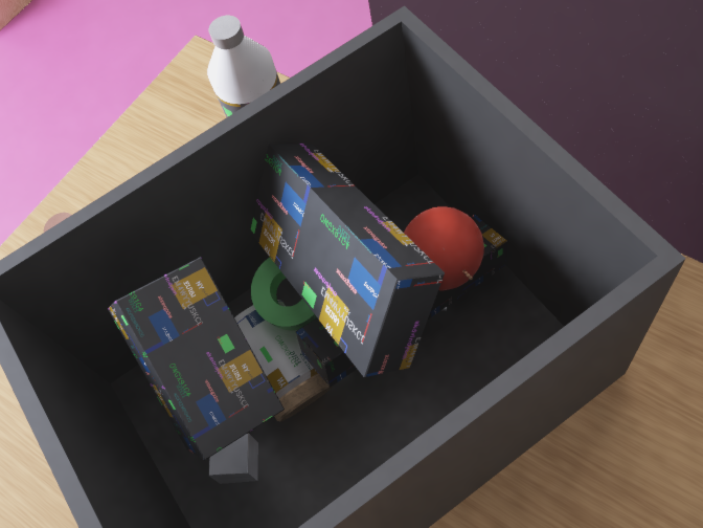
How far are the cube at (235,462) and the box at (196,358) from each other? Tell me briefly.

Close to 15.0 centimeters.

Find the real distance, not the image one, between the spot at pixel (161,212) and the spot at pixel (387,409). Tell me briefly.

Somewhere around 26.5 centimeters.

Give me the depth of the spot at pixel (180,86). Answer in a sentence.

That's 90.7 centimeters.

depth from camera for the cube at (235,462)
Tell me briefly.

Somewhere near 64.7 centimeters.

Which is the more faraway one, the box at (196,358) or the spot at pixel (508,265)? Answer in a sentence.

The spot at pixel (508,265) lies farther out.

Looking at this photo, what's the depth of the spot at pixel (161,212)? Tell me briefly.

60.2 centimeters, roughly.

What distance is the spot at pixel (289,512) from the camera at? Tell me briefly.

65.4 centimeters, roughly.

